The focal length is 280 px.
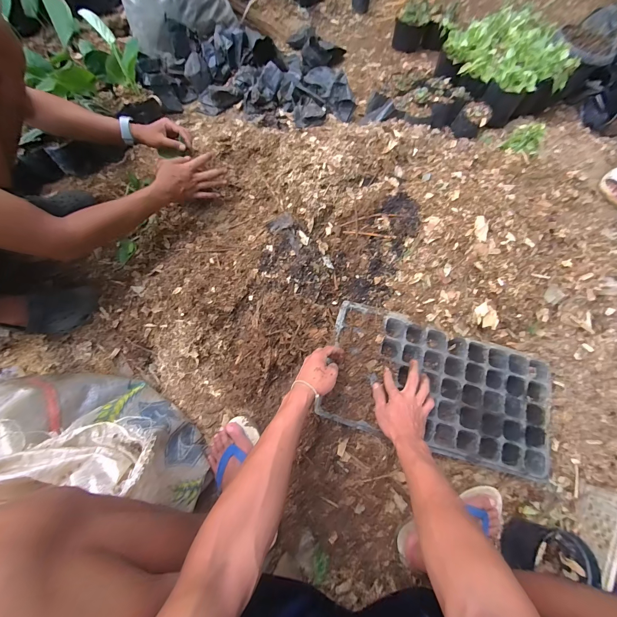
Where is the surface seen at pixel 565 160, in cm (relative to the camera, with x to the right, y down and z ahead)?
(96.3, -55.4, 103.7)

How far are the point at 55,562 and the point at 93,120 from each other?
106.1 cm

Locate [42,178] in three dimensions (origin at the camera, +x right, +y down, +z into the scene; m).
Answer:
(-0.821, -0.399, 0.853)

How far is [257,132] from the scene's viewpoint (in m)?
0.886

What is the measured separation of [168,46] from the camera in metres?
1.045

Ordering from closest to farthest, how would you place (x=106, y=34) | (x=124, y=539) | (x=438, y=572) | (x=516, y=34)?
(x=124, y=539) < (x=438, y=572) < (x=106, y=34) < (x=516, y=34)

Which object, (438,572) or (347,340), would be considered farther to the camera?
(347,340)

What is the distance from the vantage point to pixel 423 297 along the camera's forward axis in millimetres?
676

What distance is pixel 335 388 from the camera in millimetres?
635

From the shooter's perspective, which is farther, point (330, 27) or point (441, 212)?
point (330, 27)

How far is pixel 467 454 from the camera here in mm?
606

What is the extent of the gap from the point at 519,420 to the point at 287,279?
626mm

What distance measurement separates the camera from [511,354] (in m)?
0.682

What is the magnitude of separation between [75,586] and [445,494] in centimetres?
42.6

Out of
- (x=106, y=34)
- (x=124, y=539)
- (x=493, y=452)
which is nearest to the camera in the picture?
(x=124, y=539)

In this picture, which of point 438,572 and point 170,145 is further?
point 170,145

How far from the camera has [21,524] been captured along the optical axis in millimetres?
225

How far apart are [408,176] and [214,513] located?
0.854 meters

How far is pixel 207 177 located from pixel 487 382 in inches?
35.42

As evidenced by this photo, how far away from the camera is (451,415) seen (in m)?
0.642

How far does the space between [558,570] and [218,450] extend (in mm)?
777

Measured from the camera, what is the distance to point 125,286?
70.4 cm

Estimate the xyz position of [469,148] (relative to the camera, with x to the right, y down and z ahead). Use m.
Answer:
(0.579, -0.576, 0.996)
